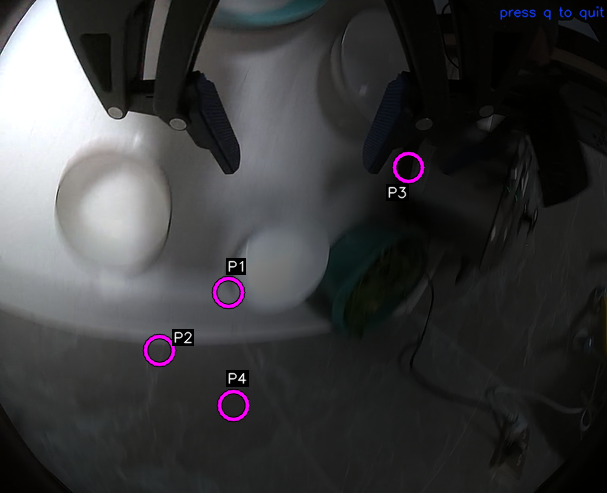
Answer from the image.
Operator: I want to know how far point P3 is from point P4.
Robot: A string stretched from point P3 to point P4 would measure 39.5 cm.
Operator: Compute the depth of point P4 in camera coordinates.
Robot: The estimated depth of point P4 from the camera is 17.0 cm.
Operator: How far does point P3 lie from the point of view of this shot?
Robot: The depth of point P3 is 33.0 cm.
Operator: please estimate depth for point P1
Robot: Measured from the camera, point P1 is 29.2 cm away.
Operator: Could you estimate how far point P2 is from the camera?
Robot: Looking through the camera, point P2 is about 19.0 cm away.
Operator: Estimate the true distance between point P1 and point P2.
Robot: The distance separating point P1 and point P2 is roughly 12.5 cm.
